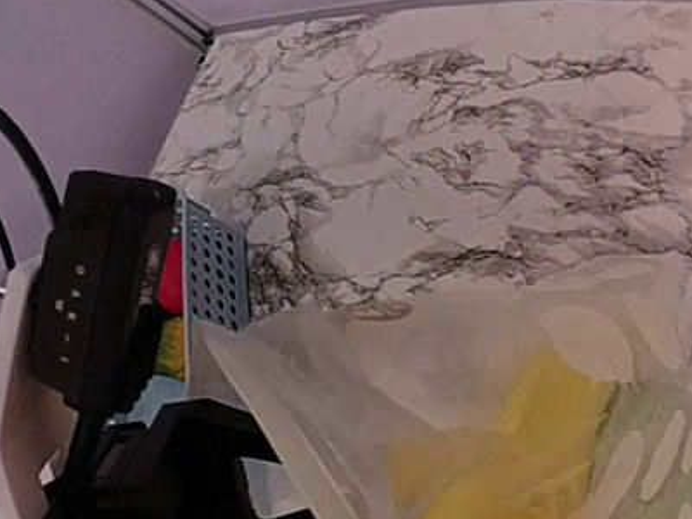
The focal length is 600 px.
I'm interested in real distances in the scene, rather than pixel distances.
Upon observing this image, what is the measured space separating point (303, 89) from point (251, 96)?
0.083m

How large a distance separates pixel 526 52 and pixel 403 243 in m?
0.183

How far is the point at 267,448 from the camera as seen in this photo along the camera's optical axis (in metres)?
0.188

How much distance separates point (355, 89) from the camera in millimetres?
551

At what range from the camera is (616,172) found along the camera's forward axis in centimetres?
36.7

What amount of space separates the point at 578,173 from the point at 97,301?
0.346 m

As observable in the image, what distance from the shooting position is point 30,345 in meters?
0.122

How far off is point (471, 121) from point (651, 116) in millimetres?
143

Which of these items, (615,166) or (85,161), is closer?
(615,166)

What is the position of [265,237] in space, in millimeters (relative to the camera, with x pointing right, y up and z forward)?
(-75, 20, 556)

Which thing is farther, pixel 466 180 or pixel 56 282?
pixel 466 180

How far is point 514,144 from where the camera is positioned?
0.423 meters

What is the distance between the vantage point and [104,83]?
75.1 centimetres

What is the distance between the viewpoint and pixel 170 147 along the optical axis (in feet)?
2.388

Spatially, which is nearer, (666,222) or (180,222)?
(666,222)

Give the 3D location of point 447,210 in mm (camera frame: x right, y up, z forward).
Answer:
(76, 37, 442)

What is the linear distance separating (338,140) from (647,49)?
282mm

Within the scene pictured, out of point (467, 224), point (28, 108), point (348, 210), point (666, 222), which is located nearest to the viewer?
point (666, 222)

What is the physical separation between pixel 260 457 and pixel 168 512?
4.4 cm

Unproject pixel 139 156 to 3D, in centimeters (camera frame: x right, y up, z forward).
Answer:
(-29.6, 14.7, 81.3)

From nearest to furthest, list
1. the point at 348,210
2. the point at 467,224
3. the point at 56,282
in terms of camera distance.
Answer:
the point at 56,282
the point at 467,224
the point at 348,210

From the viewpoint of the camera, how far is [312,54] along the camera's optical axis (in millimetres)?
615

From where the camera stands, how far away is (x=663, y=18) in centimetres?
37.7
